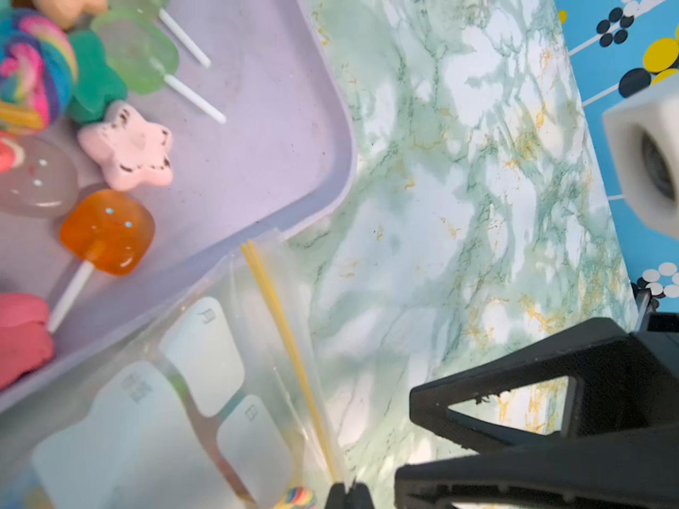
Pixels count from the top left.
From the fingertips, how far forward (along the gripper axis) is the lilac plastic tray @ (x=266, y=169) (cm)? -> approximately 8.8cm
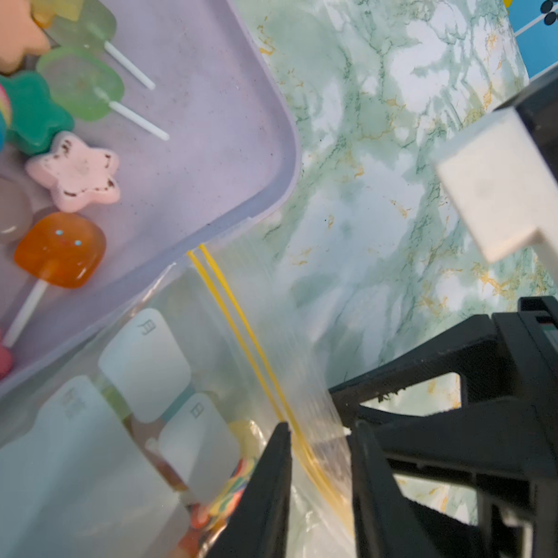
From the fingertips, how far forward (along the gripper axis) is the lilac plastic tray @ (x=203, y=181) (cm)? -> approximately 7.3cm
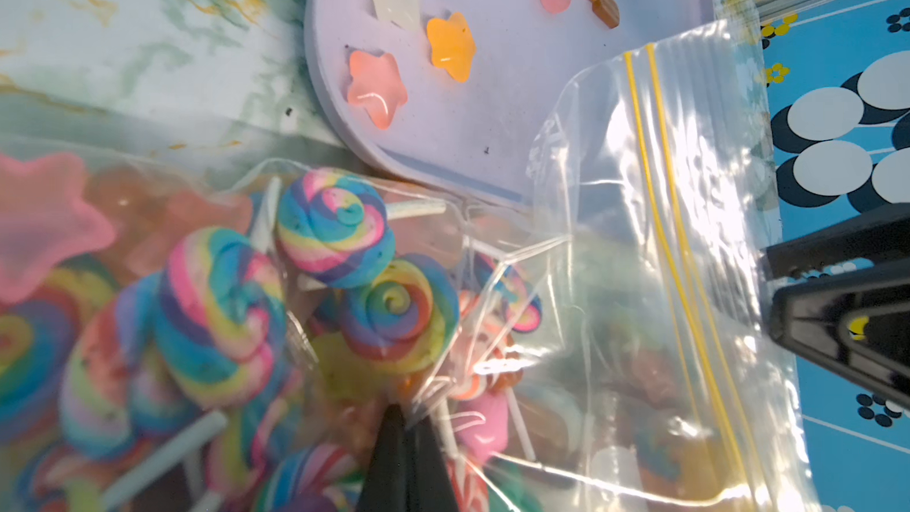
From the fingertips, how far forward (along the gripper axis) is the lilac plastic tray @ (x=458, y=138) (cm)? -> approximately 7.3cm
